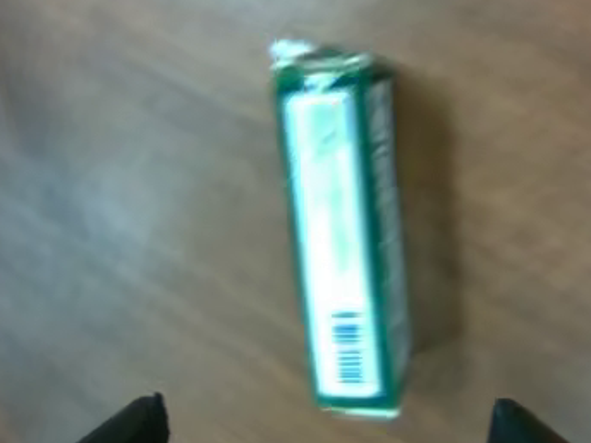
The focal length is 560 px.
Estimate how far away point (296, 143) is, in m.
0.144
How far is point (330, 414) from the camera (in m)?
0.203
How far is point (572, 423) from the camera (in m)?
0.169
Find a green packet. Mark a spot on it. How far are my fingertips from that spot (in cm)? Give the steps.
Where the fingertips would meet: pixel (325, 424), depth ≈ 9.5 cm
Green packet: pixel (334, 84), depth ≈ 13.7 cm
Forward = object depth − fingertip depth = 13.7 − 9.5 = 4.2 cm
Right of the fingertips ≈ 0.2 cm
Down from the fingertips ≈ -6.8 cm
Distance = √(forward² + right² + down²) = √(4.2² + 0.2² + (-6.8)²) = 8.0 cm
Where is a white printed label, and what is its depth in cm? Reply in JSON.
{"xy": [322, 126], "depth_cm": 14.1}
